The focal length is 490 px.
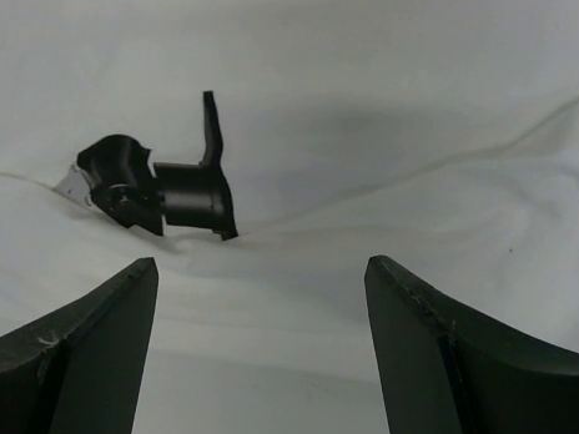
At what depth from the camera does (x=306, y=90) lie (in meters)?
0.229

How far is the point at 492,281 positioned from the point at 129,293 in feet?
0.555

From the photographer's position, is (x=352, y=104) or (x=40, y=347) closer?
(x=40, y=347)

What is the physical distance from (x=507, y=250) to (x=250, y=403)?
6.78 inches

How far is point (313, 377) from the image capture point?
0.275 m

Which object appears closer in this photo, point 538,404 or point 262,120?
point 538,404

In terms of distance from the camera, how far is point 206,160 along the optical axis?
10.21 inches

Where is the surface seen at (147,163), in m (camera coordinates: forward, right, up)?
(0.274, -0.080, 0.030)

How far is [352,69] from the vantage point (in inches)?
8.62

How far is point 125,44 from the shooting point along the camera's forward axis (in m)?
0.257

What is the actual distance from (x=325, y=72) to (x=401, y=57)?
0.035 m

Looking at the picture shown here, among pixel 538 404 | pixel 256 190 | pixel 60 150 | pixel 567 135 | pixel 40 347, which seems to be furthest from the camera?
pixel 60 150

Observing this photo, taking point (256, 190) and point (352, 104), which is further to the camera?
point (256, 190)

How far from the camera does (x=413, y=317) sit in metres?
0.103

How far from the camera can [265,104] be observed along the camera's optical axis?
239 millimetres

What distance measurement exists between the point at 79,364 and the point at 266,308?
190mm

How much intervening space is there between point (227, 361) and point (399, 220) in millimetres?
137

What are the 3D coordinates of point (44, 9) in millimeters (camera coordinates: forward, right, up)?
(269, -141, 120)

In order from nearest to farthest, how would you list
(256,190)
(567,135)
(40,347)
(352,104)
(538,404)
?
1. (538,404)
2. (40,347)
3. (567,135)
4. (352,104)
5. (256,190)

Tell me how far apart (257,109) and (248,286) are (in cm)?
9.7

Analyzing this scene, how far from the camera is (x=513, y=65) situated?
0.197 m

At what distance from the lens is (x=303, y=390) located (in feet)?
0.921

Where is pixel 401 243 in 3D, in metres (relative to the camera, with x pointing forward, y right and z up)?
(0.235, 0.052, -0.012)
